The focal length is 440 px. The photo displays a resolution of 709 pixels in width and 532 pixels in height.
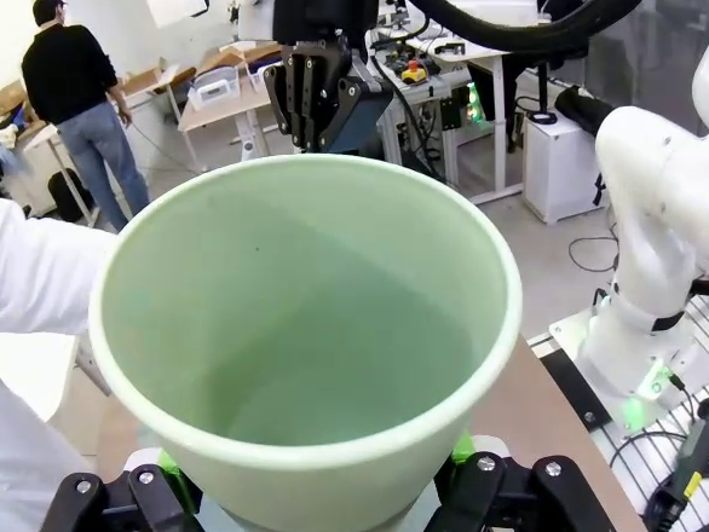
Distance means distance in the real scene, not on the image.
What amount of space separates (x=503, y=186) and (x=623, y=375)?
189.5 cm

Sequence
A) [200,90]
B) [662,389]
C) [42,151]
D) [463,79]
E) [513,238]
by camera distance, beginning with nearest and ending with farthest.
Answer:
1. [662,389]
2. [200,90]
3. [513,238]
4. [463,79]
5. [42,151]

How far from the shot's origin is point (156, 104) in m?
3.859

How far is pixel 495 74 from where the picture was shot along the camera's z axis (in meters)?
1.869

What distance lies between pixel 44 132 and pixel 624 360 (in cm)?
345.2

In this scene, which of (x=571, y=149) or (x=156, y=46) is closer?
(x=571, y=149)

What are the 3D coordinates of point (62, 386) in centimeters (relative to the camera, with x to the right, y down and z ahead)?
(-51.0, 20.7, 62.9)

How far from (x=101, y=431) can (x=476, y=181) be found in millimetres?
2353

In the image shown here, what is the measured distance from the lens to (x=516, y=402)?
1.530ft

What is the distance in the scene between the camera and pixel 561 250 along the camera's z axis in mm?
1943

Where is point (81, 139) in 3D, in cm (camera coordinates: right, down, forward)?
(-147.0, -69.7, 199.5)

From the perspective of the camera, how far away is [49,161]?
122.89 inches

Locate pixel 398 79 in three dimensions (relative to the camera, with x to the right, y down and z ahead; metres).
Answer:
(0.195, -0.818, 1.801)

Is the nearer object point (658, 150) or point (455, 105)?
point (658, 150)

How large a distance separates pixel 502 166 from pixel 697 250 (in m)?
2.009

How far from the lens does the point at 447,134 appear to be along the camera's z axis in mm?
1904

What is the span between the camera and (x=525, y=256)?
1958 millimetres

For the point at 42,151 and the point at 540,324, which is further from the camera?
the point at 42,151

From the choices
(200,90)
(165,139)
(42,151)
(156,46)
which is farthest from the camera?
(165,139)

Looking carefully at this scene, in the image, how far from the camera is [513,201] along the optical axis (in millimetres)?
2282

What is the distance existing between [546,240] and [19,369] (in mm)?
2116

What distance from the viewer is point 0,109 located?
2.830 meters

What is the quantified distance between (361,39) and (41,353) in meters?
0.824
